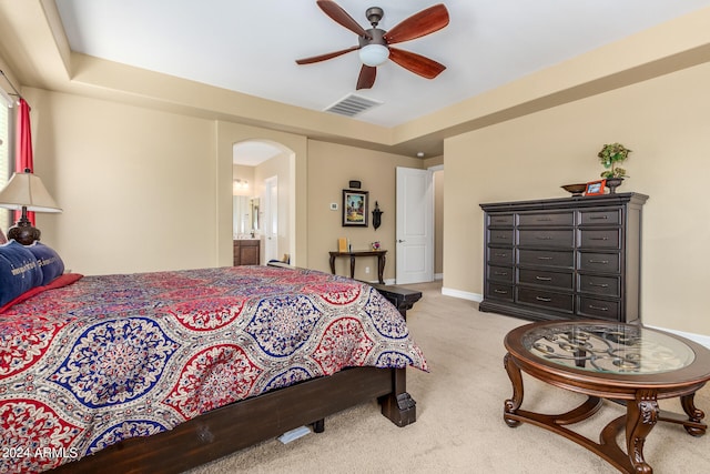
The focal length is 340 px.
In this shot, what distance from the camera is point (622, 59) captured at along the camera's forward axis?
3.23m

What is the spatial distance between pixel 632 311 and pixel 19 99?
20.7 feet

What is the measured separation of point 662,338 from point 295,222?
440cm

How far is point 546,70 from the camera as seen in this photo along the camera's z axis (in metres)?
3.78

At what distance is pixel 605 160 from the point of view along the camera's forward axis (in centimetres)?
356

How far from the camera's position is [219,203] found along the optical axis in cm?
461

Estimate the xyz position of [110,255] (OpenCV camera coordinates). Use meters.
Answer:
(-2.87, 0.22, 4.04)

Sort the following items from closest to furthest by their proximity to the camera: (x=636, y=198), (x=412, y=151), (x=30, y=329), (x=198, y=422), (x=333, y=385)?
(x=30, y=329) → (x=198, y=422) → (x=333, y=385) → (x=636, y=198) → (x=412, y=151)

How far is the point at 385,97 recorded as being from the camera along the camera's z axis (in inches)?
177

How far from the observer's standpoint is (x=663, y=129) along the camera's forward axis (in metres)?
3.38

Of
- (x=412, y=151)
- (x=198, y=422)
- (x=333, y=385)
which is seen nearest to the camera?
(x=198, y=422)

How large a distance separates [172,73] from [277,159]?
3103 mm

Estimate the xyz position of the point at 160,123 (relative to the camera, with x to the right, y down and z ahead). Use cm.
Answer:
(-243, -141, 429)

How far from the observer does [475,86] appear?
13.8ft

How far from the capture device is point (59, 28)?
289 centimetres

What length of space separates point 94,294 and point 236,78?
315cm

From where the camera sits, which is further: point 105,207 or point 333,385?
point 105,207

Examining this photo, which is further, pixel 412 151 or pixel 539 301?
pixel 412 151

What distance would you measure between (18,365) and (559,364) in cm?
199

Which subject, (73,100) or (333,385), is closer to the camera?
(333,385)

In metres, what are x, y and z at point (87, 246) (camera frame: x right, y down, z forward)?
(-3.05, 0.11, 3.91)

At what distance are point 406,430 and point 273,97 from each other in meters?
4.18

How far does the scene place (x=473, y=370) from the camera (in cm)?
259
